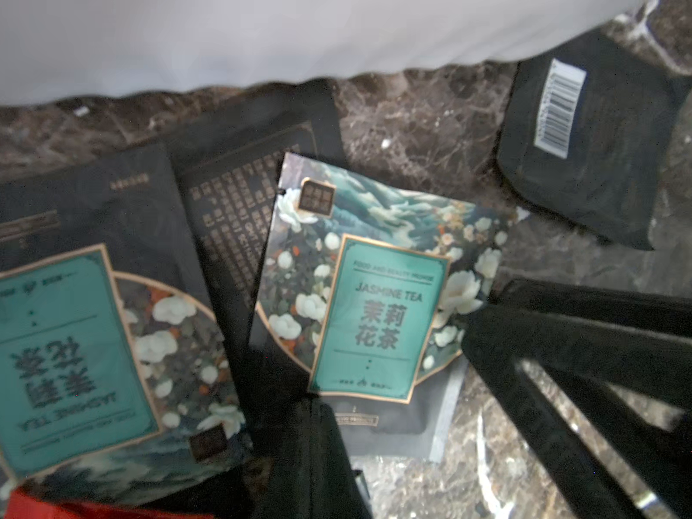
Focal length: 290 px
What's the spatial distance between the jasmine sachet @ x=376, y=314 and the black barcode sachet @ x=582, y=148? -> ~11.1 cm
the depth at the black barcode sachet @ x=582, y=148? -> ~13.1 cm
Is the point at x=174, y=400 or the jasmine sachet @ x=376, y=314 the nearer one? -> The point at x=174, y=400
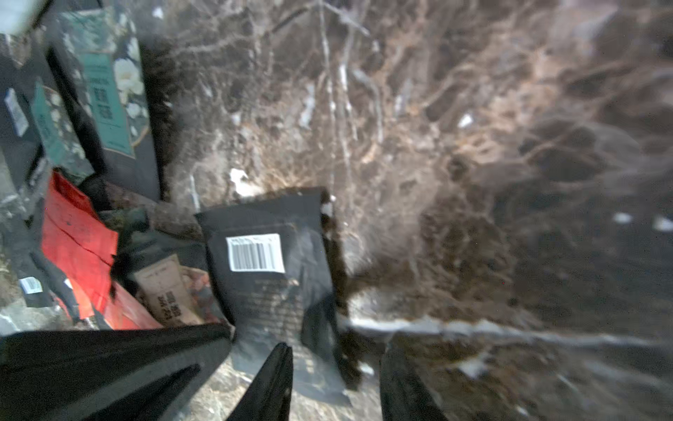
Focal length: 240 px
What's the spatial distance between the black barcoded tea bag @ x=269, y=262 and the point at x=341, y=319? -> ~4.2 cm
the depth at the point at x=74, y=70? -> ~14.5 cm
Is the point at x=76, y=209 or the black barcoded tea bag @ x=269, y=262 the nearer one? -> The black barcoded tea bag @ x=269, y=262
